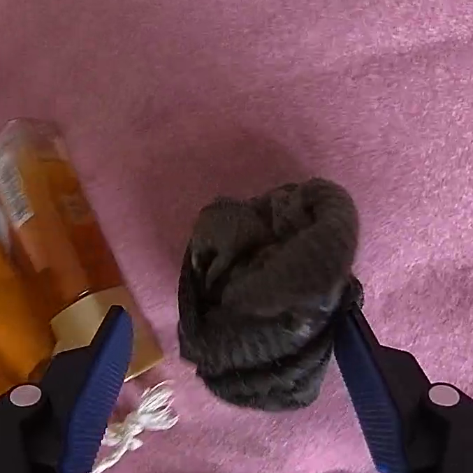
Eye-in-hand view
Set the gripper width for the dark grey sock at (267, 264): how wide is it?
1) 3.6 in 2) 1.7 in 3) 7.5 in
2

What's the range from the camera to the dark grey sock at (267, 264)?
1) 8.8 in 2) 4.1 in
2

